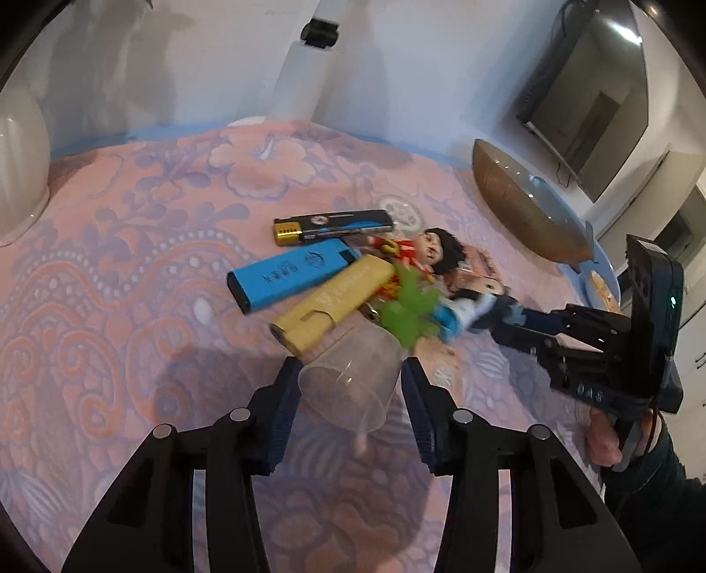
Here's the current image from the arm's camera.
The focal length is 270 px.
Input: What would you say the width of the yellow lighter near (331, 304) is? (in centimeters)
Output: Best guess: 2.1 cm.
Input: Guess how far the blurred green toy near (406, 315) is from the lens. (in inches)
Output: About 6.0 in from the camera.
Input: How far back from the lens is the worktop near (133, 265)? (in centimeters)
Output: That's 11.8 cm.
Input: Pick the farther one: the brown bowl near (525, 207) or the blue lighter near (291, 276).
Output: It would be the brown bowl.
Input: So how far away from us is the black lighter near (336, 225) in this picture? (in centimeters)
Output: About 17.3 cm from the camera.
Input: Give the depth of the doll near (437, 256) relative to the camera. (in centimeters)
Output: About 17.3 cm from the camera.
